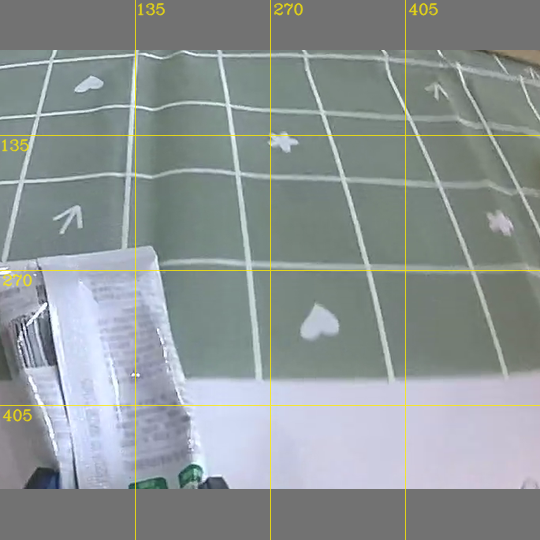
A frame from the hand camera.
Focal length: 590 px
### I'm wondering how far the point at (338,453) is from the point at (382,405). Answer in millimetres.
24 millimetres.

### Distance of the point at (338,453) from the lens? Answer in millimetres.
183 millimetres.

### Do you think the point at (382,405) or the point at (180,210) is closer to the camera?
The point at (382,405).

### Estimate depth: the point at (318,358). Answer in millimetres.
203 millimetres.

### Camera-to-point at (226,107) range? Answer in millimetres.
284 millimetres.

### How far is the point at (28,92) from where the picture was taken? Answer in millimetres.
281 millimetres.

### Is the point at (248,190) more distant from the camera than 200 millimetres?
Yes.

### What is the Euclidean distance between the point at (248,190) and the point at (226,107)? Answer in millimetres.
59 millimetres.

